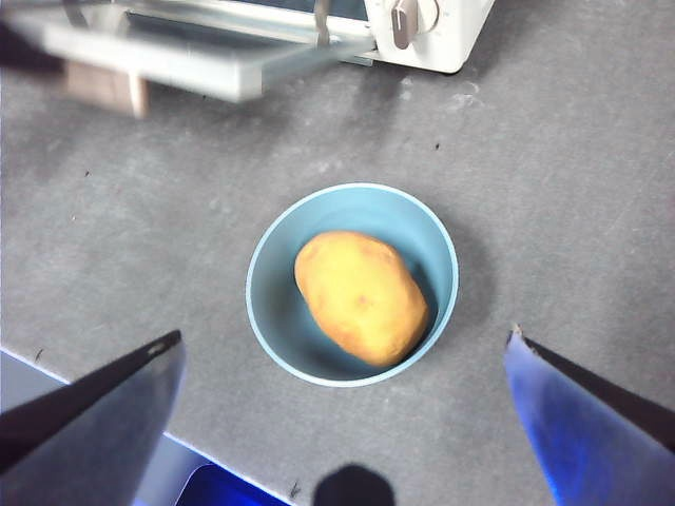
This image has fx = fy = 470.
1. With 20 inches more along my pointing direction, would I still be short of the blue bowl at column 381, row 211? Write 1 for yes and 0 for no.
0
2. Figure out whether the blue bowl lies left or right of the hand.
right
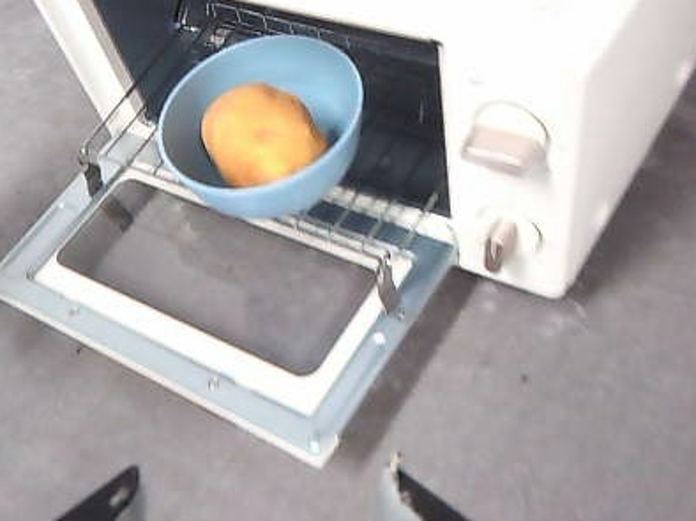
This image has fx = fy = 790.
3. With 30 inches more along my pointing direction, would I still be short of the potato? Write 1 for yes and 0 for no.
0
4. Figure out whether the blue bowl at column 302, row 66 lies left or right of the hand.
right
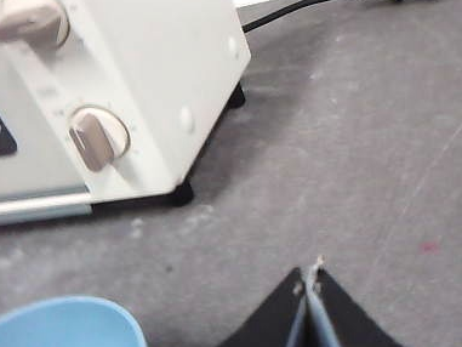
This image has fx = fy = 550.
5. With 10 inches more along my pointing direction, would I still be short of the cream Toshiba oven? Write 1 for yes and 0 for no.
0
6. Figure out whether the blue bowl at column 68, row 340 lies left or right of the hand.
left
